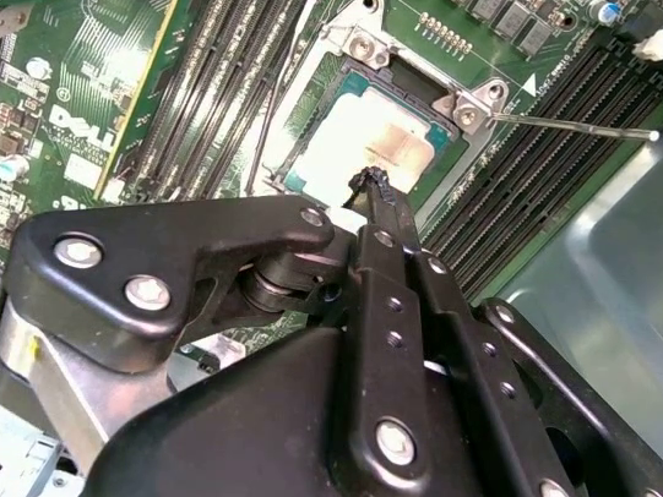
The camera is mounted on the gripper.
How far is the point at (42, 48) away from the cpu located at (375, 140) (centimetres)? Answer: 12.7 cm
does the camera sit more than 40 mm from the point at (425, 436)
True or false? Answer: true
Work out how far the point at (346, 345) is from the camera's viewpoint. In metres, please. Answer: 0.086 m
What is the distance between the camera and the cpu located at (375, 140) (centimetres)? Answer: 18.3 cm
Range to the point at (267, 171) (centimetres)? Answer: 19.7 cm
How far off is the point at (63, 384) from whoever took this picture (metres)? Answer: 0.069 m
